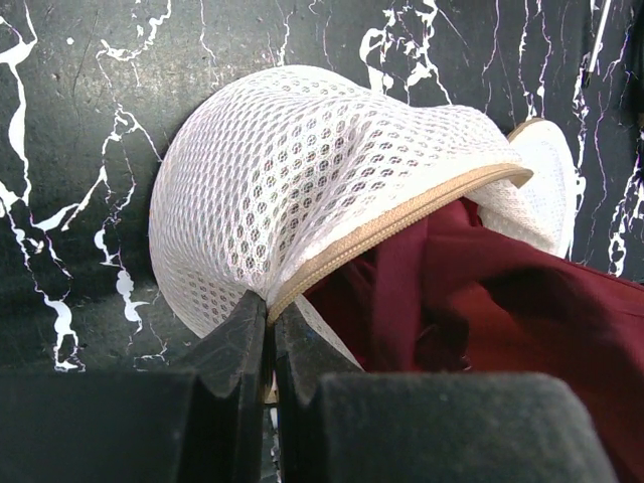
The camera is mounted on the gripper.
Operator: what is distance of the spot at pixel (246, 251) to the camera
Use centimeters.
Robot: 13.0 cm
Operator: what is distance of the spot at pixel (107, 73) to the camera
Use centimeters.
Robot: 19.4 cm
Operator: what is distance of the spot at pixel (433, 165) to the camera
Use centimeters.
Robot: 10.7 cm
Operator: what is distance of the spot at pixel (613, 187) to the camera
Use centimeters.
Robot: 39.6 cm
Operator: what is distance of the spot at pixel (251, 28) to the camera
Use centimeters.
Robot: 22.4 cm
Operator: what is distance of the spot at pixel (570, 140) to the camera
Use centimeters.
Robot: 35.8 cm
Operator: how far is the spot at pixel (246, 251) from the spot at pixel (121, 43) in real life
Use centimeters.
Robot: 13.6 cm
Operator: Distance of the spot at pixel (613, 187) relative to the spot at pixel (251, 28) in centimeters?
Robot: 33.9 cm
